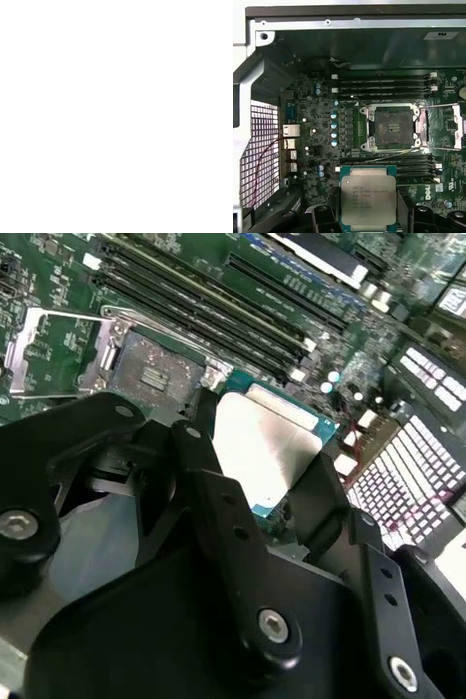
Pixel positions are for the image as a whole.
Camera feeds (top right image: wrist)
true distance the spot at (465, 53) to the empty socket at (394, 127) ... 136 mm.
the spot at (291, 62) observed depth ... 234 mm.
sensor-to-cpu at (368, 196) distance ... 146 mm.
closest between the spot at (423, 43) and the empty socket at (394, 127) ... The spot at (423, 43).
camera depth of the spot at (251, 74) ... 164 mm.
depth of the spot at (313, 47) ... 212 mm.
the spot at (465, 53) distance to camera ... 238 mm.
distance from camera to the spot at (274, 205) ... 227 mm.
